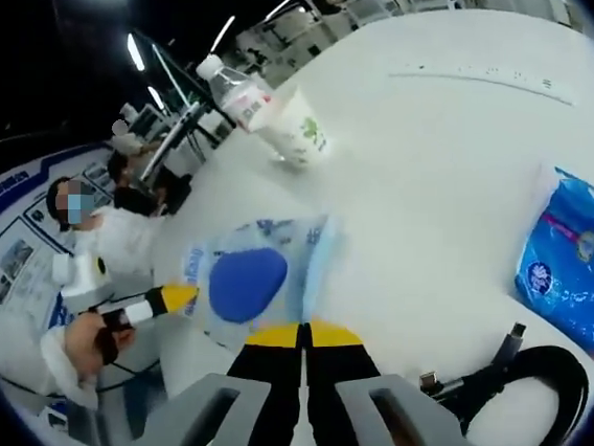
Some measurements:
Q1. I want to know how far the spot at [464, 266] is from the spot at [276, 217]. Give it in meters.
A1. About 0.190 m.

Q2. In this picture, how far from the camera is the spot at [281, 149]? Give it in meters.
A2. About 0.228 m.

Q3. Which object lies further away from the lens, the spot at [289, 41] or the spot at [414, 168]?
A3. The spot at [289, 41].

